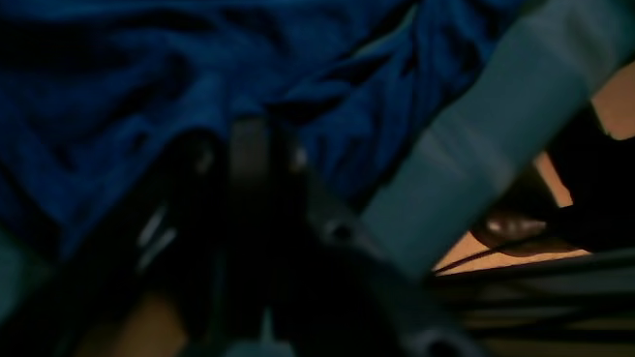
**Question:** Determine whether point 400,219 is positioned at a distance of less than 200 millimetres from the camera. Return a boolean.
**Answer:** false

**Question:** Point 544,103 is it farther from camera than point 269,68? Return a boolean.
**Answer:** true

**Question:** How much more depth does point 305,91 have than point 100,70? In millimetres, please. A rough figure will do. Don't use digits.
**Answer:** thirty-nine millimetres

